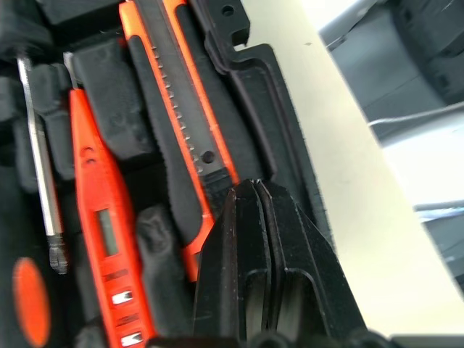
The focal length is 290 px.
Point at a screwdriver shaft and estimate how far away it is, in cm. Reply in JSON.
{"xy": [40, 163], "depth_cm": 11.0}
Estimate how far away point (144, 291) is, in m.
0.099
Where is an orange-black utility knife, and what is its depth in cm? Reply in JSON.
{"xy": [185, 130], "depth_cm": 10.9}
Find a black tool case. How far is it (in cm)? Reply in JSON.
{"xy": [272, 109], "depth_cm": 10.3}
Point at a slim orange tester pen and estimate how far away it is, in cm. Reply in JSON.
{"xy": [104, 232], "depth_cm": 10.4}
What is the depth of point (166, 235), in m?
0.103
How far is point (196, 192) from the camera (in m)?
0.105
